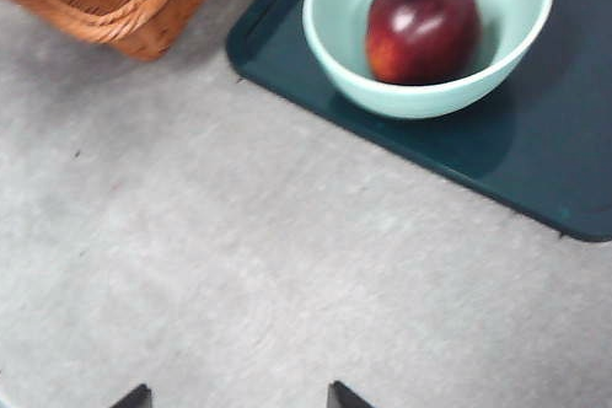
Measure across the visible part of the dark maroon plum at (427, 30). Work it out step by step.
Real size ~ 5.8 cm
Opposite edges: (366, 30), (481, 30)
Apparent size = 481 - 366 = 115 px
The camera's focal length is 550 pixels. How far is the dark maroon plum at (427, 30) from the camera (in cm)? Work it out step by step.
Depth = focal length * real size / apparent size = 550 * 5.8 / 115 = 27.7 cm
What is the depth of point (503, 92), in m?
0.316
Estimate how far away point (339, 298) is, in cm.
30.2
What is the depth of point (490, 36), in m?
0.309
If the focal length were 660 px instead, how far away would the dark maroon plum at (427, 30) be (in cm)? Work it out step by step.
Depth = focal length * real size / apparent size = 660 * 5.8 / 115 = 33.3 cm
